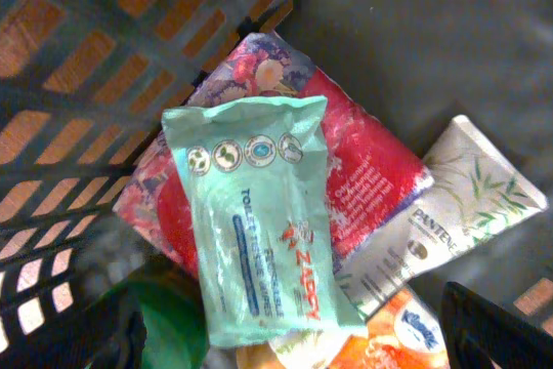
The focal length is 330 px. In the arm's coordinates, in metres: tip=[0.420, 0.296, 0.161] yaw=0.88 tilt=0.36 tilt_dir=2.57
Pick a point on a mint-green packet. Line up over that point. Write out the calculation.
Mint-green packet: pixel (247, 144)
Going straight down, the gripper lands at: (296, 250)
Gap right in the picture ~ -0.022 m
Gap up in the picture ~ 0.047 m
Picture right, in the arm's axes = (cos(yaw), sin(yaw)) = (cos(0.88), sin(0.88)) = (0.637, 0.771)
Picture up, in the arm's axes = (-sin(yaw), cos(yaw)) = (-0.771, 0.637)
Move = gap right * picture right + gap up * picture up = -0.022 * (0.637, 0.771) + 0.047 * (-0.771, 0.637) = (-0.050, 0.013) m
New position = tip + move = (0.420, 0.296) + (-0.050, 0.013) = (0.370, 0.309) m
Length of the move = sqrt((-0.050)**2 + 0.013**2) = 0.052 m
Lined up already (within 0.02 m)? 0.052 >= 0.02, so no
